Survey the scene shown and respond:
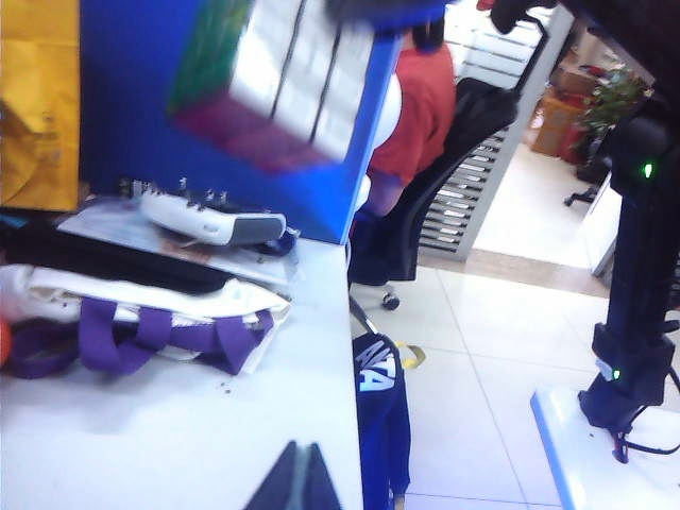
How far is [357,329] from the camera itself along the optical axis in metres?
1.75

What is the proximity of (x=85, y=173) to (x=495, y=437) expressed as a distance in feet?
4.62

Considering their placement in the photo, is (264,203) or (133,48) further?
(264,203)

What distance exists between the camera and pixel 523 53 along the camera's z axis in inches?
76.07

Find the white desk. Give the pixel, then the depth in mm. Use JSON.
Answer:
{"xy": [182, 426], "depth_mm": 488}

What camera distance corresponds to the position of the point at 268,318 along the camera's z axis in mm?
608

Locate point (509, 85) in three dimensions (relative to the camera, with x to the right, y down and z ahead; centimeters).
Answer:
(66.1, -70.6, 200.1)

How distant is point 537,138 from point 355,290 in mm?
3421

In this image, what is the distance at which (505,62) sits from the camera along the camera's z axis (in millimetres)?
1949

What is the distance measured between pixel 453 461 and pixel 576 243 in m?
2.19

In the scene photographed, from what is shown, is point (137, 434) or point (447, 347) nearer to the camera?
point (137, 434)

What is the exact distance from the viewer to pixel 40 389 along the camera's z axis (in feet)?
1.59

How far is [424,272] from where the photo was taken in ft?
7.83

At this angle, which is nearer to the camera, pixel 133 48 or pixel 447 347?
pixel 133 48

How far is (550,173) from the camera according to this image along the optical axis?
445.3 cm

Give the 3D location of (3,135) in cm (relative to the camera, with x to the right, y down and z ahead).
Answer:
(-42.9, -15.0, 59.9)

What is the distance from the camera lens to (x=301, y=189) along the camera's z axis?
803 mm

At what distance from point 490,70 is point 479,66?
47mm
